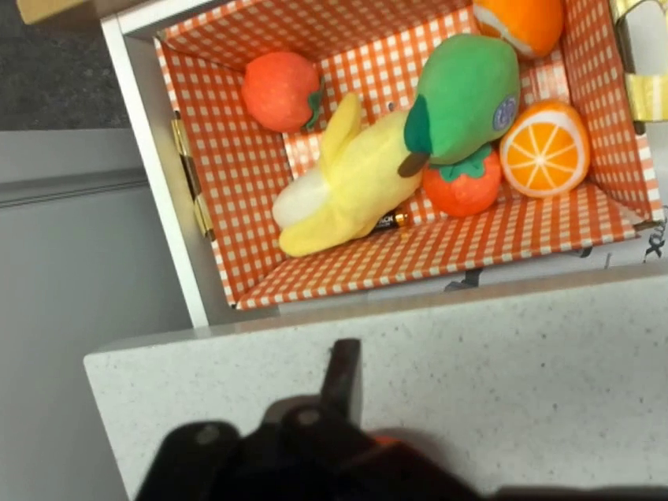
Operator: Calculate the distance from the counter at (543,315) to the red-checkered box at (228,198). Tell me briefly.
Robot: approx 23.6cm
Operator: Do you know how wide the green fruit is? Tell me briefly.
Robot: That'd be about 6.5cm.
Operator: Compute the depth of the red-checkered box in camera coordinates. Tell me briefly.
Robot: It's roughly 39.4cm from the lens.
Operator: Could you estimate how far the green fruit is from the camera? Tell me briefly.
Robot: Approximately 33.6cm.
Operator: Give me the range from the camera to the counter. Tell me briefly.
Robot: Roughly 26.5cm from the viewpoint.
